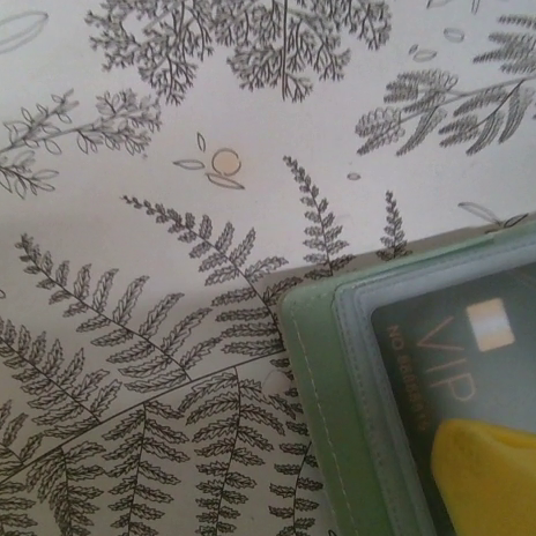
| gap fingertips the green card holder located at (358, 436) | 0.036 meters. |
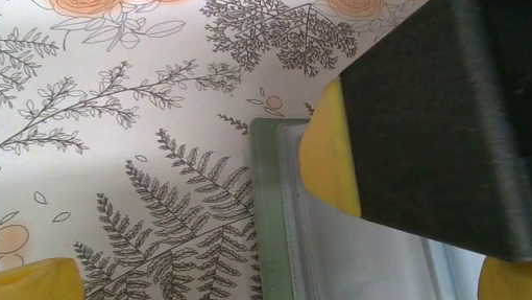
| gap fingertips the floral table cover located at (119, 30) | 0.159 meters. |
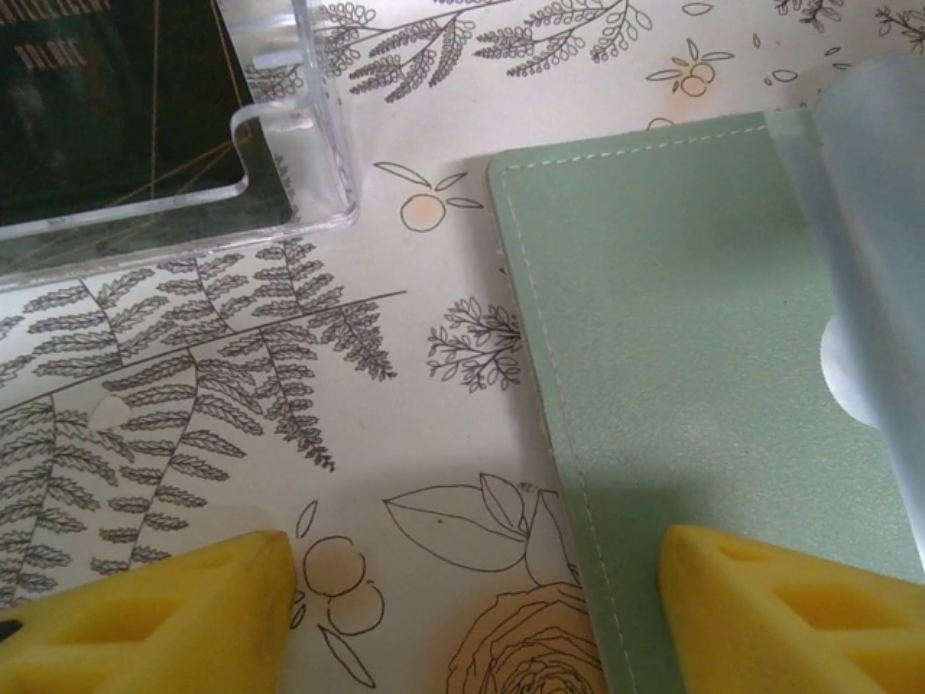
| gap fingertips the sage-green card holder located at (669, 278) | 0.062 meters. |
